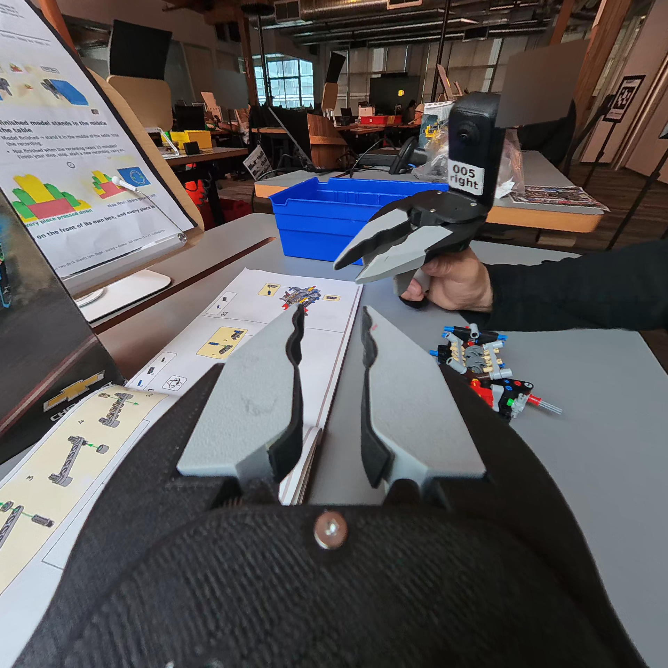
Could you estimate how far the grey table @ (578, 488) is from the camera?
I'd estimate 19.1 cm.

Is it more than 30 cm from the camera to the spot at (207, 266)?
Yep.

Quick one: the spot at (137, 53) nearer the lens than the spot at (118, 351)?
Nope.

